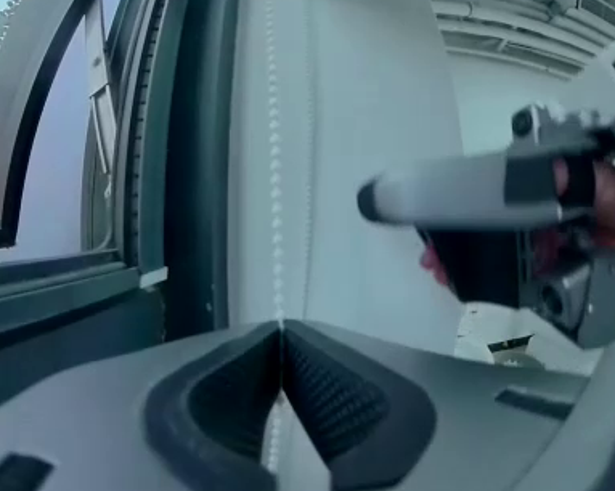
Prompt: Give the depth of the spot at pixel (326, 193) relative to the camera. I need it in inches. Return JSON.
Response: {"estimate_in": 8.7}

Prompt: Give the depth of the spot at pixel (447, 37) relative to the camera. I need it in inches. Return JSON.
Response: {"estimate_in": 55.3}

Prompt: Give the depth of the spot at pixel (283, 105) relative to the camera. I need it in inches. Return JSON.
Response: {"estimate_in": 8.3}

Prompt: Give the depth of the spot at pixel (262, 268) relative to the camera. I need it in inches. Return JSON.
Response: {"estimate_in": 9.1}

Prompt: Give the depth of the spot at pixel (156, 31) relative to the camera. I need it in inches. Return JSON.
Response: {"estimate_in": 5.2}

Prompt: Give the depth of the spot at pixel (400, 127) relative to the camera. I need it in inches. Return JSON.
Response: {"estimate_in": 8.1}

